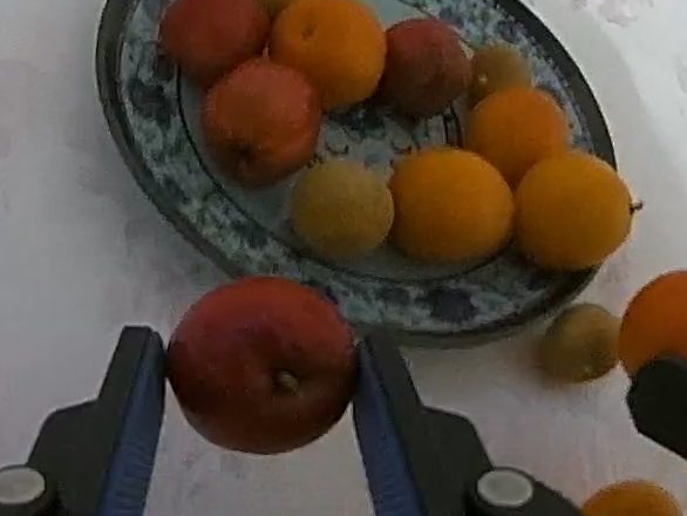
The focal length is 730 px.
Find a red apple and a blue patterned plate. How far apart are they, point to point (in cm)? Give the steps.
Red apple: at (260, 362), depth: about 10.8 cm
Blue patterned plate: at (127, 81), depth: about 20.3 cm
Difference in the image plane: about 6.6 cm
Depth difference = 20.3 - 10.8 = 9.5 cm
Distance = sqrt(difference in the image plane^2 + depth difference^2) = sqrt(6.6^2 + 9.5^2) = 11.6 cm
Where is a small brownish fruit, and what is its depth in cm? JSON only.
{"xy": [579, 339], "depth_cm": 18.5}
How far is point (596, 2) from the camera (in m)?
0.33
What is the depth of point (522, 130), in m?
0.21
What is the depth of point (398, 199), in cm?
18.8
